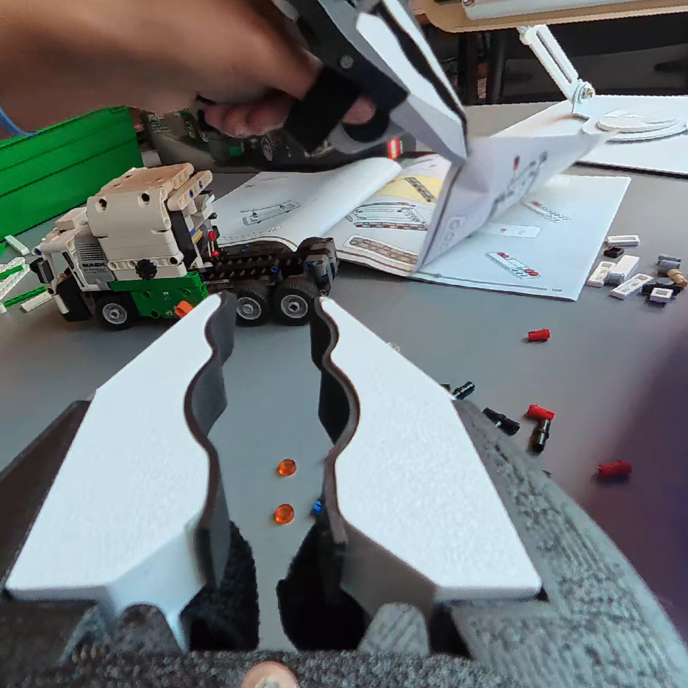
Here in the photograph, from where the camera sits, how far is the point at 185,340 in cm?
10.7

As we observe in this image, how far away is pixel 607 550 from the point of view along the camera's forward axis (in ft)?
0.24

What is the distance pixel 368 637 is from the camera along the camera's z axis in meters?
0.06

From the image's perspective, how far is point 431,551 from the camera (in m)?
0.07

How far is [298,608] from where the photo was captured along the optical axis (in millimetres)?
173

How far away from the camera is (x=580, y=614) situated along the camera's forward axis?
0.06m

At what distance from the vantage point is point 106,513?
2.68 inches

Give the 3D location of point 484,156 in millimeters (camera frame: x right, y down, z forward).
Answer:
(78, -110, 310)

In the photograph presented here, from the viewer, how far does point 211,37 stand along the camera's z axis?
23.9 cm

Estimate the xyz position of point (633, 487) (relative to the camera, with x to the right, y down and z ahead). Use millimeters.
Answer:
(105, 55, 202)

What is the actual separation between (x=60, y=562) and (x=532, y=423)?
210mm

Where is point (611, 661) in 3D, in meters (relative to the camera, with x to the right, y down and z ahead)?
(0.029, 0.036, 0.060)

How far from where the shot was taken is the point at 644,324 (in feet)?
0.91
